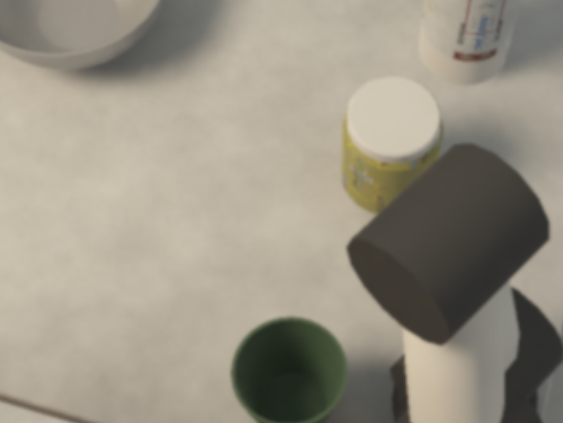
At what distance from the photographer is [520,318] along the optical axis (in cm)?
76.9

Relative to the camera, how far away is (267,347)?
2.830ft

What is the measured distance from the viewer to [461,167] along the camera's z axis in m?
0.67

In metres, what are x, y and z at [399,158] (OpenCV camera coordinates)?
(0.099, -0.044, 0.886)

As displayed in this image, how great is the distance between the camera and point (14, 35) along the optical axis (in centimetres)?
106.5

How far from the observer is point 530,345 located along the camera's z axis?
76.6 centimetres

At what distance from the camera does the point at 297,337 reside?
0.86 metres

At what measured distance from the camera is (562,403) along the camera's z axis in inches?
70.56

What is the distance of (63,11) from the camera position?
42.97 inches

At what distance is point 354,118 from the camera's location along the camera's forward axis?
0.90 metres
